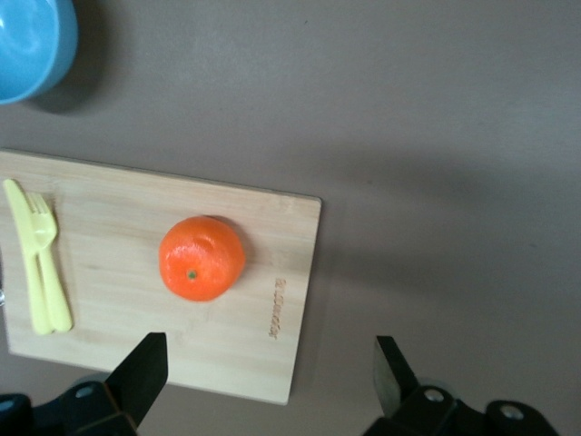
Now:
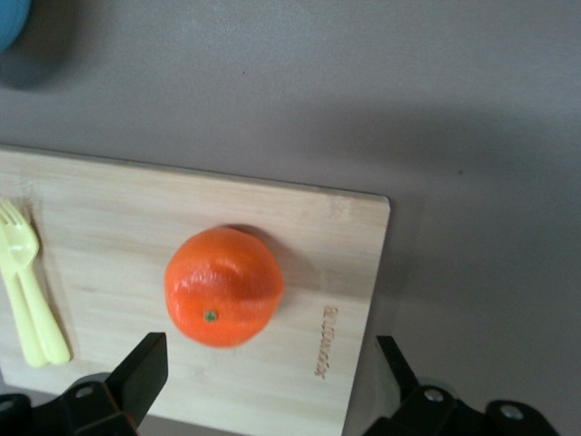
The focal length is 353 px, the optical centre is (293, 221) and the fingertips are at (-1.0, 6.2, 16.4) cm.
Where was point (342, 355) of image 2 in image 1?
[290, 318]
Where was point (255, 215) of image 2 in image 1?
[225, 209]
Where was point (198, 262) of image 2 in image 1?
[185, 236]
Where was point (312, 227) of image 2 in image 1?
[267, 218]
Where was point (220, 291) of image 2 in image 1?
[199, 257]
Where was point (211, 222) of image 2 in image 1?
[194, 213]
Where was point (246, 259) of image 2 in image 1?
[219, 236]
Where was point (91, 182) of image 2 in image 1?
[104, 182]
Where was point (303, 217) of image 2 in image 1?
[260, 210]
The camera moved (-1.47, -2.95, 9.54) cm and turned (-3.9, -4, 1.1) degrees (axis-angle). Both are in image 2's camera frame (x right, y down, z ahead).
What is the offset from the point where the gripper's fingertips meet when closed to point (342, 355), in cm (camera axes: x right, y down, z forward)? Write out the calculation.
Match in image 1: (290, 318)
Lens distortion: small
Corrected for the turn = (290, 318) rotated by (3.9, 4, -1.1) degrees = (316, 293)
Parallax in y = 293 - 355 = -62 px
Pixels from centre = 293 - 221 = 72 px
Depth = (focal length * move down - pixels from centre * move ahead) / parallax = (353 * (-2.95) - 72 * 9.54) / (-62) = (-1041.35 - 686.88) / (-62) = -1728.23 / (-62) = 27.9 cm
Right of the camera = (x - centre x) * depth / focal length = (342 - 293) * 27.9 / 353 = 3.9 cm
Down from the camera = (y - centre y) * depth / focal length = (355 - 221) * 27.9 / 353 = 10.6 cm
Offset = (right, down, depth) - fingertips = (3.9, 10.6, 27.9) - (-1.0, 6.2, 16.4) = (4.9, 4.4, 11.5) cm
Would the fingertips close on that exact spot? no
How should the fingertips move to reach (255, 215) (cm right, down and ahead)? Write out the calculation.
Match in image 1: (225, 209)
Lens distortion: small
Corrected for the turn = (225, 209) rotated by (3.9, 4, -1.1) degrees = (250, 186)
Parallax in y = 186 - 215 = -29 px
Pixels from centre = 186 - 221 = -35 px
Depth = (focal length * move down - pixels from centre * move ahead) / parallax = (353 * (-2.95) - (-35) * 9.54) / (-29) = (-1041.35 - (-333.9)) / (-29) = -707.45 / (-29) = 24.4 cm
Right of the camera = (x - centre x) * depth / focal length = (255 - 293) * 24.4 / 353 = -2.6 cm
Down from the camera = (y - centre y) * depth / focal length = (215 - 221) * 24.4 / 353 = -0.4 cm
Offset = (right, down, depth) - fingertips = (-2.6, -0.4, 24.4) - (-1.0, 6.2, 16.4) = (-1.6, -6.6, 8.0) cm
Would the fingertips close on that exact spot? no
